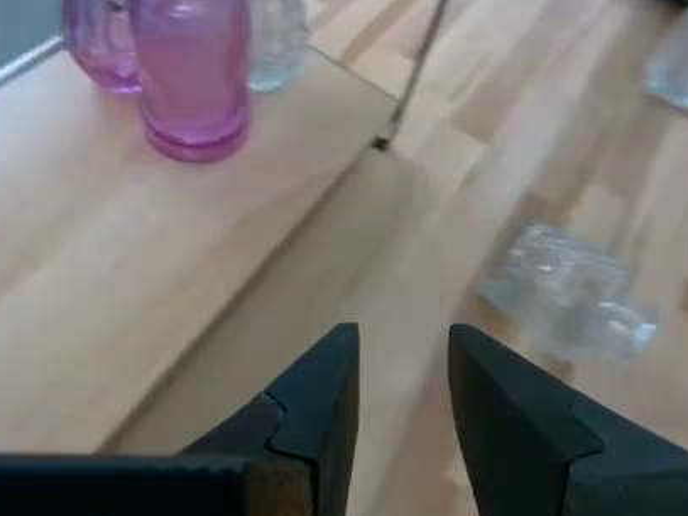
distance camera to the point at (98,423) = 25.5 centimeters.
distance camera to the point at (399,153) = 42.8 centimeters.
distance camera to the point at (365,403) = 32.5 centimeters.
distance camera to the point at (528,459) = 6.9 centimeters.
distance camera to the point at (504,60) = 50.7 centimeters.
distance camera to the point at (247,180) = 33.5 centimeters.
